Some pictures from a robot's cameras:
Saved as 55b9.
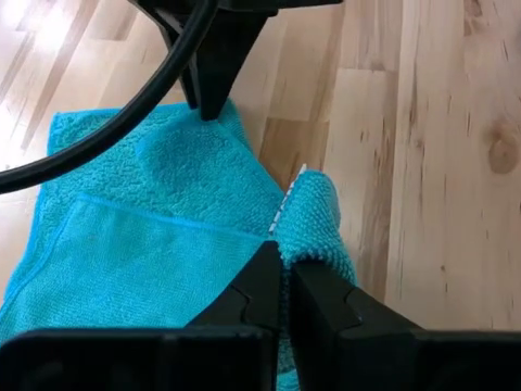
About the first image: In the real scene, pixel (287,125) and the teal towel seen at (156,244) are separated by 12.1 cm, point to point.
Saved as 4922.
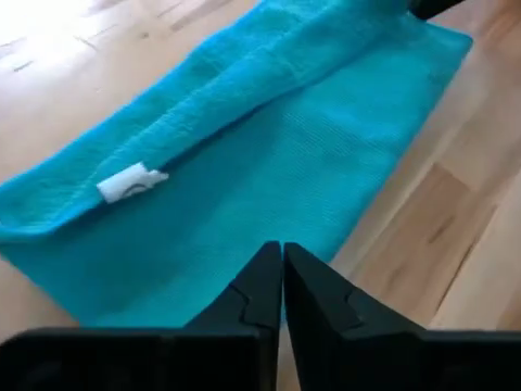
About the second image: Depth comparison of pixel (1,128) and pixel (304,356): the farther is pixel (1,128).
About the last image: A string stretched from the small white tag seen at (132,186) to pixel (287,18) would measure 15.3 cm.
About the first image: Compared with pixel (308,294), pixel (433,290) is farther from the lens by 12.5 cm.
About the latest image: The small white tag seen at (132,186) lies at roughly 16.0 cm from the camera.
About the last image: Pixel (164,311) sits 15.0 cm from the camera.
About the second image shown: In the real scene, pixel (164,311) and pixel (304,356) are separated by 9.0 cm, point to point.
